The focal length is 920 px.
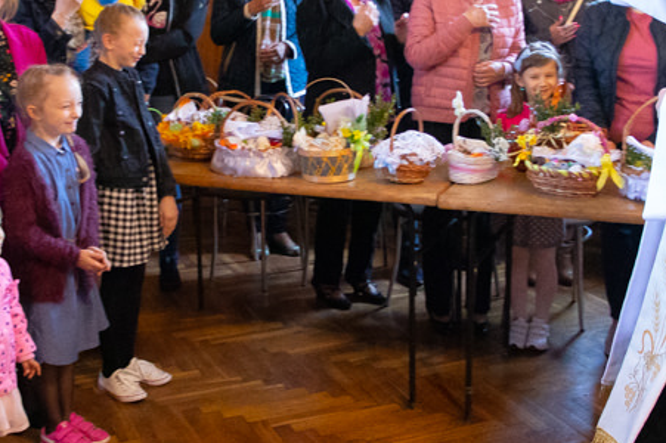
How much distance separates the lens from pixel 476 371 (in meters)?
3.62

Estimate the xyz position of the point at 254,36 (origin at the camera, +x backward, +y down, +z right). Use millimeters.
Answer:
(-4422, -904, -382)

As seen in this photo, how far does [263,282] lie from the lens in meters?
4.44

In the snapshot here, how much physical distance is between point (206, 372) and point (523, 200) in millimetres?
1419

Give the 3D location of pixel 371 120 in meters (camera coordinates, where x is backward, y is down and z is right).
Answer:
(-3.54, -0.39, 0.15)

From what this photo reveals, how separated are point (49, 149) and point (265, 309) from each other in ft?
5.66

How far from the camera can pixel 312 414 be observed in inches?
129

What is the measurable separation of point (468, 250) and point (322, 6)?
1.42m

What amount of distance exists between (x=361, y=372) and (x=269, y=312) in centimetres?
77

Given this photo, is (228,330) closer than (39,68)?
No

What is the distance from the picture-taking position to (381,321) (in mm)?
4121

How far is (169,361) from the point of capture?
3.69 m

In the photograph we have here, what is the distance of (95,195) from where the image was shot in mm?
2973

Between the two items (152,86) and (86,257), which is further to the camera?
(152,86)

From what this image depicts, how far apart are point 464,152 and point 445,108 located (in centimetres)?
67

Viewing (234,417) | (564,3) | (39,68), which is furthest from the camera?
(564,3)

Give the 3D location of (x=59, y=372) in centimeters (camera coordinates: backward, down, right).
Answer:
(-302, 50, -90)

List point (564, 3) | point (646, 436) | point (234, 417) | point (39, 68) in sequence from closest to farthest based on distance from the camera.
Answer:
point (646, 436) < point (39, 68) < point (234, 417) < point (564, 3)

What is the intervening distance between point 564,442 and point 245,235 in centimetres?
280

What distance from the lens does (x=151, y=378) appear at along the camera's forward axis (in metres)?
3.47

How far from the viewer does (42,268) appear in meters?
2.82

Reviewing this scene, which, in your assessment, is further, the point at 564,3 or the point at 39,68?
the point at 564,3

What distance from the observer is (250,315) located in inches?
165
